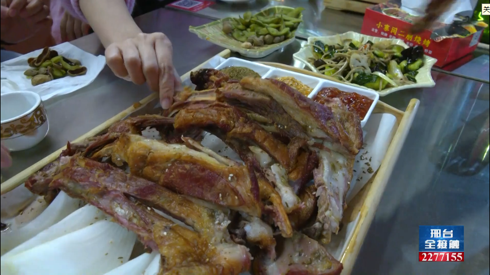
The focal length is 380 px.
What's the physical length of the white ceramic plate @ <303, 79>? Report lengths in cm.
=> Approximately 24.5 centimetres
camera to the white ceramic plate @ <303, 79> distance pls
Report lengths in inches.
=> Approximately 23.7 inches
